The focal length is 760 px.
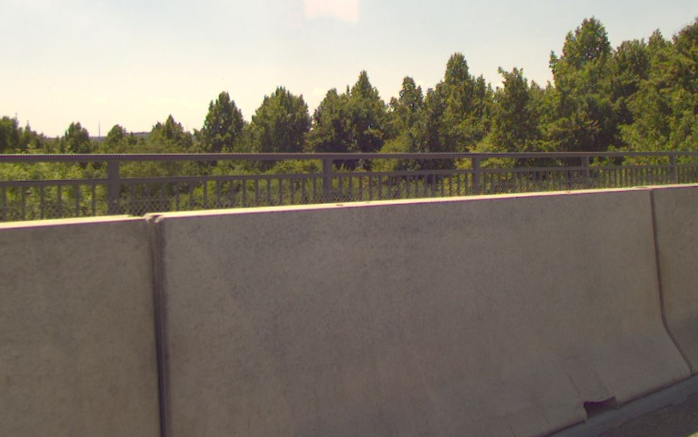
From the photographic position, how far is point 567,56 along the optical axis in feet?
142

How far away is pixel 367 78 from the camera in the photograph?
60925mm

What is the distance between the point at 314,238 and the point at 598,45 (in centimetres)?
1890

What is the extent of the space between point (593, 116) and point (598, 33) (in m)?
6.38

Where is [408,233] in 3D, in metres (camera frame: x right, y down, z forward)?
(3.01, 0.68, 39.48)

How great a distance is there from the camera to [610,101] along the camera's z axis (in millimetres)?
37981

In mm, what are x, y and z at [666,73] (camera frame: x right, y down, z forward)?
(11702, -5184, 28316)

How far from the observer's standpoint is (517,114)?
41.7 metres

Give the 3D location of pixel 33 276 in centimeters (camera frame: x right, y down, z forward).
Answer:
(-1000, 175, 2399)

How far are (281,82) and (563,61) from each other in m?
36.2

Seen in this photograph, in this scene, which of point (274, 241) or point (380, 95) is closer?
point (274, 241)

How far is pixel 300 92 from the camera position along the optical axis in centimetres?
7018

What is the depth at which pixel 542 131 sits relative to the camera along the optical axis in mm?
40654

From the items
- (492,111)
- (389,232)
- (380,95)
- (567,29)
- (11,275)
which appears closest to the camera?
(11,275)

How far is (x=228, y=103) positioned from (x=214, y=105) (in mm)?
1536

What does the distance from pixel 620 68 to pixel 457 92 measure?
13618 millimetres

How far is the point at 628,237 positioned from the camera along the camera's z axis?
471 centimetres

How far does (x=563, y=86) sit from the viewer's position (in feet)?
129

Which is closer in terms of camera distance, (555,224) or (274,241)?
(555,224)

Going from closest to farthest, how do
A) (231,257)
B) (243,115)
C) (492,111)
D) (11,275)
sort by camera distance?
(11,275) < (492,111) < (231,257) < (243,115)

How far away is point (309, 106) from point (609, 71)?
117 ft

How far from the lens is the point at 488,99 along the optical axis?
42.4m
